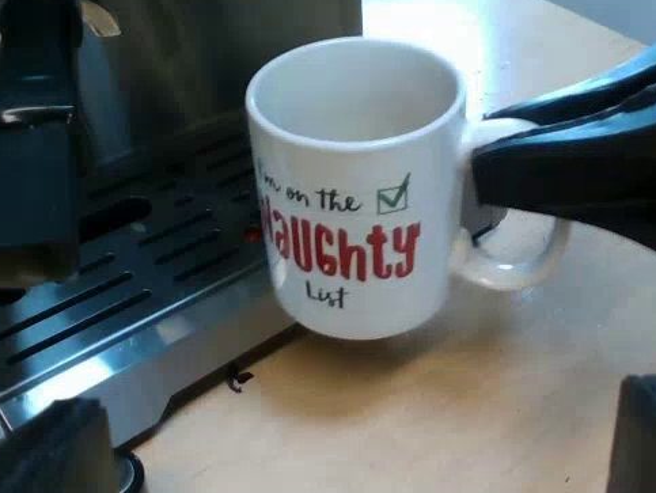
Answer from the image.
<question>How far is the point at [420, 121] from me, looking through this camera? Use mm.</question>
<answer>~329 mm</answer>
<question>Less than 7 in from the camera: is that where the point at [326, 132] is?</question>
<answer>no</answer>
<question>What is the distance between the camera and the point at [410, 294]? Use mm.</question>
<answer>~321 mm</answer>
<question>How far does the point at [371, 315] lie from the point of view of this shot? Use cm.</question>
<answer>~32.4 cm</answer>
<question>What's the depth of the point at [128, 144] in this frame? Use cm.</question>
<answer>~43.2 cm</answer>
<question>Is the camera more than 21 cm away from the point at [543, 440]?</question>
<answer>yes</answer>
